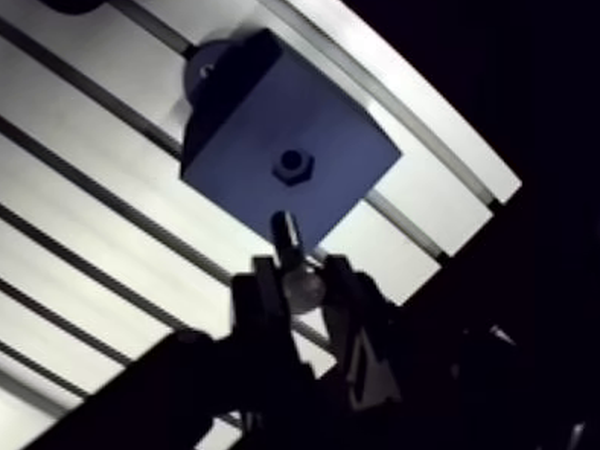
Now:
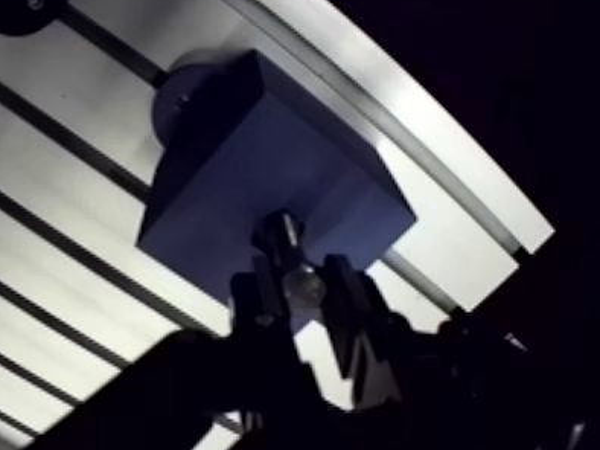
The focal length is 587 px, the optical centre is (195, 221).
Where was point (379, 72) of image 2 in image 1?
[370, 47]
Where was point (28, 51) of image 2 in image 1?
[80, 27]
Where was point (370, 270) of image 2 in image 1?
[365, 217]
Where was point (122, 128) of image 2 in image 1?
[158, 93]
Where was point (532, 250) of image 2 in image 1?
[504, 202]
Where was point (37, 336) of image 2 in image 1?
[73, 283]
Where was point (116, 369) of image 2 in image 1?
[143, 313]
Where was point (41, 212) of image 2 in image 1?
[85, 167]
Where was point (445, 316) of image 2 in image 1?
[432, 262]
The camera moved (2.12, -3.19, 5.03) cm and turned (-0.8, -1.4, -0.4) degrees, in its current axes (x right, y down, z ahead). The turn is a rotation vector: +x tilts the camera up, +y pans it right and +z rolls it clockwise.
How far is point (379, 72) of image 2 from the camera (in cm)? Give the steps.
In image 1: (370, 47)
Lens distortion: too large to triangulate
Depth: about 24.8 cm
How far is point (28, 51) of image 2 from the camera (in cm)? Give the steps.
In image 1: (80, 27)
Lens distortion: too large to triangulate
Depth: about 25.0 cm
